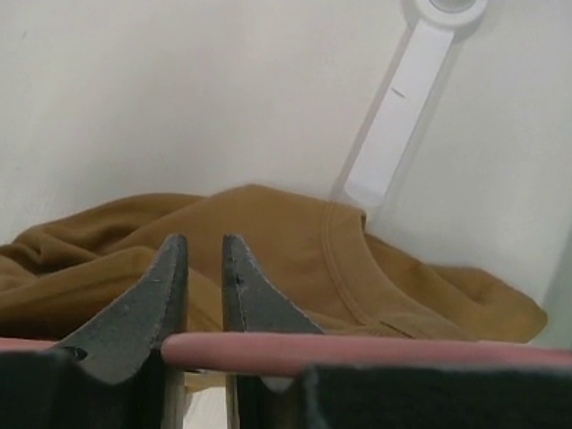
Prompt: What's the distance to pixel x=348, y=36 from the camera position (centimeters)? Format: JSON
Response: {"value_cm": 44.1}

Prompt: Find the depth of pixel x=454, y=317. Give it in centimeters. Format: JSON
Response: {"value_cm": 36.3}

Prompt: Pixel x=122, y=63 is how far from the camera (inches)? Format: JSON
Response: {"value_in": 17.2}

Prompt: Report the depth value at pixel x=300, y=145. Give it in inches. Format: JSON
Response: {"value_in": 16.8}

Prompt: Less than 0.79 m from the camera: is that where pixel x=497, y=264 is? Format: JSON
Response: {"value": true}

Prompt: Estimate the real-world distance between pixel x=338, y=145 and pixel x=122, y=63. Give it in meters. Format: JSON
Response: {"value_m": 0.187}

